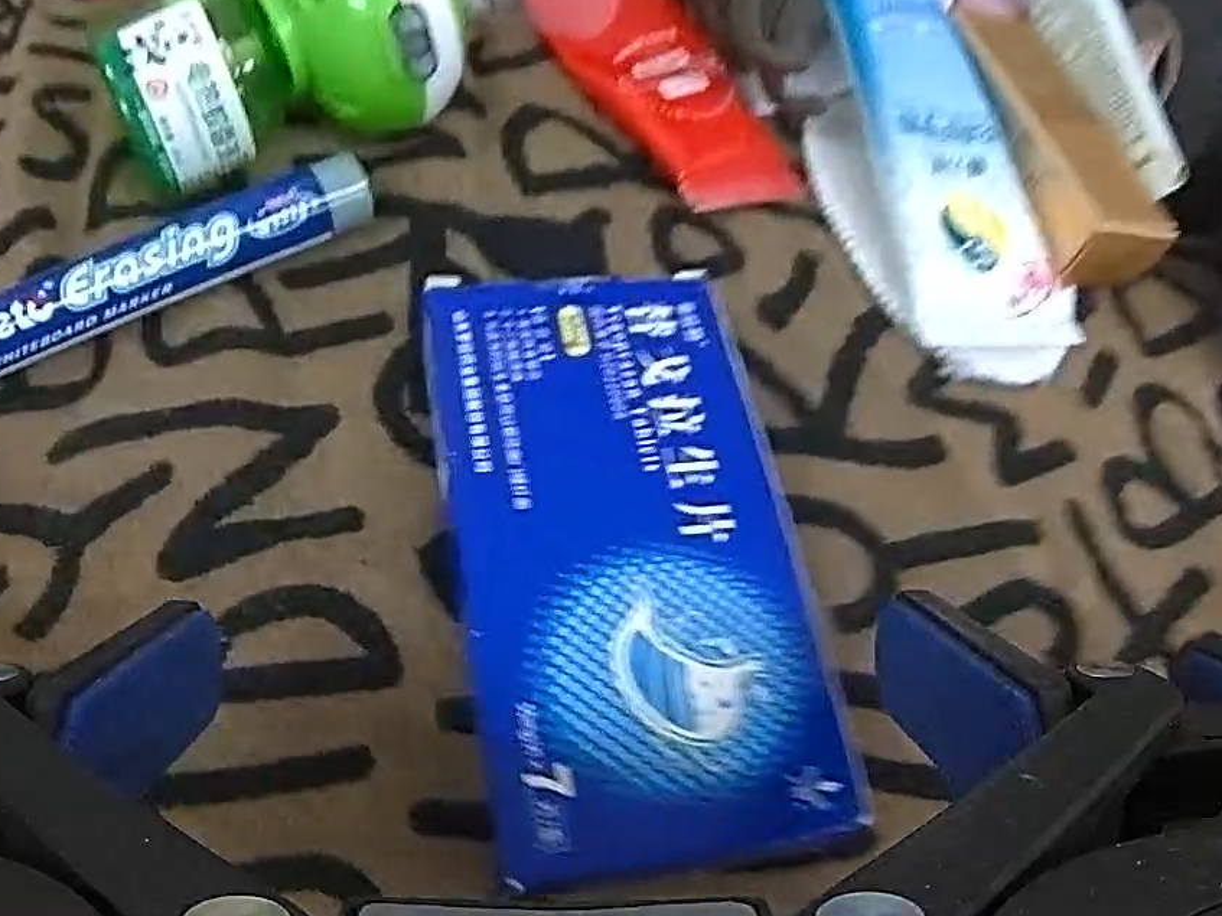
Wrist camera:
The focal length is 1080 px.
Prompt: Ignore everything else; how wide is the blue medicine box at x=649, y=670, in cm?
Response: Around 5.6 cm, I'd say.

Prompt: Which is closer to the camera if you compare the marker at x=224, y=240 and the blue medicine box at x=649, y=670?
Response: It's the blue medicine box.

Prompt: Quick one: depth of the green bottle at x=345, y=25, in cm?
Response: Estimated at 21.5 cm.

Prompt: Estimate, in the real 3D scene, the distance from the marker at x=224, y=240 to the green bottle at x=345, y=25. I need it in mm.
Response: About 51 mm.

